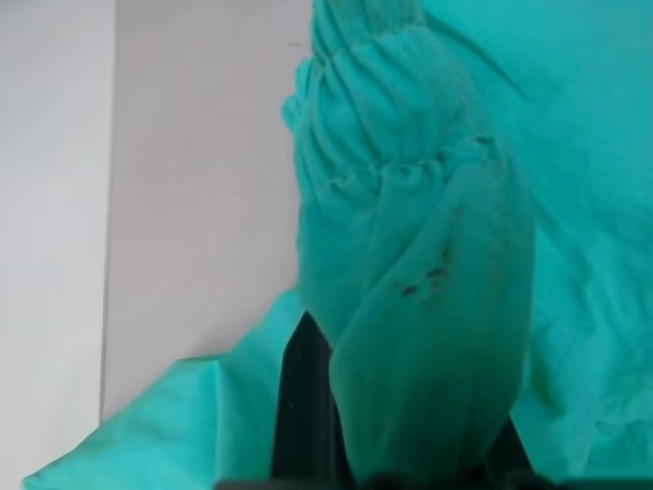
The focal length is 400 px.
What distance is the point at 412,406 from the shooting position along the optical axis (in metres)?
0.069

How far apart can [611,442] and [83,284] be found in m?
0.279

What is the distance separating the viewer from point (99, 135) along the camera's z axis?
0.306 meters

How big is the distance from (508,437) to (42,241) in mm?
307

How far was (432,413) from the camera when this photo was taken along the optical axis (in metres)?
0.068

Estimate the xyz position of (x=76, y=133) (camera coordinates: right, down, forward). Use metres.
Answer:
(-0.196, -0.088, 0.314)

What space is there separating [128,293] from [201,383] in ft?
0.366

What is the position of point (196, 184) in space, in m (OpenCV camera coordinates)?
(-0.083, -0.040, 0.260)

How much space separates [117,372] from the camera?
0.717 feet

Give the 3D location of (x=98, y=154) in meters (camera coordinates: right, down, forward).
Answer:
(-0.168, -0.067, 0.297)

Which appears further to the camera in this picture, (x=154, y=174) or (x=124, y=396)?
(x=154, y=174)

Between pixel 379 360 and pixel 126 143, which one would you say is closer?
pixel 379 360

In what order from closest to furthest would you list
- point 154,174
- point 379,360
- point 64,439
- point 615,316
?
point 379,360, point 615,316, point 64,439, point 154,174

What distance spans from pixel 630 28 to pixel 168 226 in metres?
0.258

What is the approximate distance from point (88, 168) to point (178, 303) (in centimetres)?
14.3

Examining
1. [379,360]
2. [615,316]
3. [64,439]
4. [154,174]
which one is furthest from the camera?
[154,174]

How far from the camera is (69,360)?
229 millimetres

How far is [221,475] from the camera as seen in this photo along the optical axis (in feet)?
0.424

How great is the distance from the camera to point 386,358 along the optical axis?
73mm

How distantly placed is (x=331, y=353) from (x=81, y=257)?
0.244 m

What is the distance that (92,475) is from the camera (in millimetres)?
153

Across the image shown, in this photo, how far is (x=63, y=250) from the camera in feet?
0.871

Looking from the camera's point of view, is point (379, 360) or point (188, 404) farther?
point (188, 404)
